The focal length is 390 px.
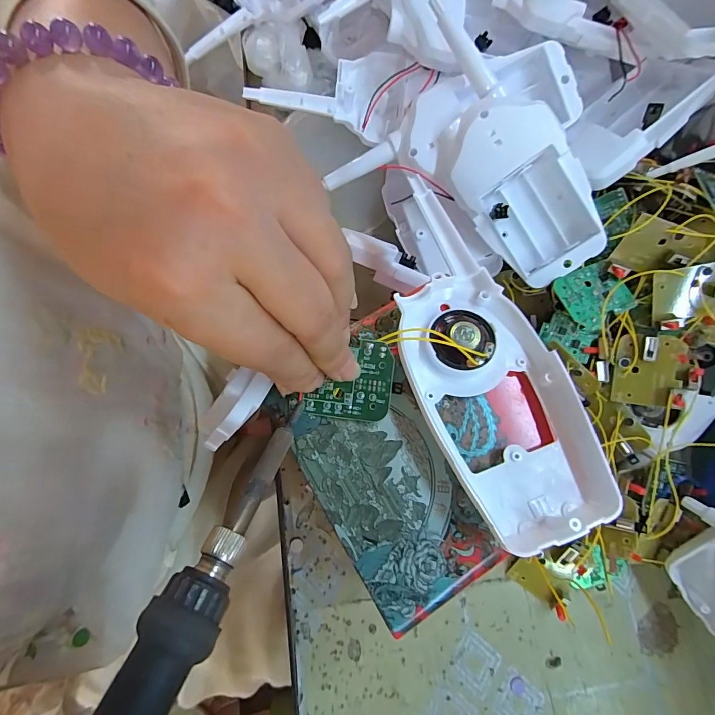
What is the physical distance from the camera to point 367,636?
226 millimetres

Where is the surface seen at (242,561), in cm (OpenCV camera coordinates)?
(-10.2, 18.0, 34.3)

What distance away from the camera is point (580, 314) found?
0.229 metres

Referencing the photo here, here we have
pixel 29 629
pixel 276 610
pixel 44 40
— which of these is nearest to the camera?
pixel 44 40

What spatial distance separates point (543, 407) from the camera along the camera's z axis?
167 millimetres

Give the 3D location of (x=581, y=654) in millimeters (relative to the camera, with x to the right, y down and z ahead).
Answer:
(131, 173, 227)

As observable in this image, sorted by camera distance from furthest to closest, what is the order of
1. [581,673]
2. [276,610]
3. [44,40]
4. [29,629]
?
[276,610]
[581,673]
[29,629]
[44,40]

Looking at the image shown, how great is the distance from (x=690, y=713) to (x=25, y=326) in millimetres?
416

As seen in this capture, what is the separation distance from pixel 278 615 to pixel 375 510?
9.40 inches

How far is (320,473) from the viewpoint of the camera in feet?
0.527

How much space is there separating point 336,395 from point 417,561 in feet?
0.238

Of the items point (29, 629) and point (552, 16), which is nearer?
point (29, 629)

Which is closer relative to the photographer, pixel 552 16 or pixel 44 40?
pixel 44 40

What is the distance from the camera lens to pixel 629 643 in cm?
23.0

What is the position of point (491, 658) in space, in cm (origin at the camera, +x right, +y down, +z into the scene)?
(7.7, 17.4, 22.5)

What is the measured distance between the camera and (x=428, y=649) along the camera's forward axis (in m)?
0.225

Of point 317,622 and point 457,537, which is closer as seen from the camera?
point 457,537

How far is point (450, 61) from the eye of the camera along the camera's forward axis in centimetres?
24.2

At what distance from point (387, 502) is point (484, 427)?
52 mm

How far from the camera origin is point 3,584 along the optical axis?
0.567 ft

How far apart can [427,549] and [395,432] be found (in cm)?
4.7

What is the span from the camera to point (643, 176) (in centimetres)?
22.8

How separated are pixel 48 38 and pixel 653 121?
0.947 feet
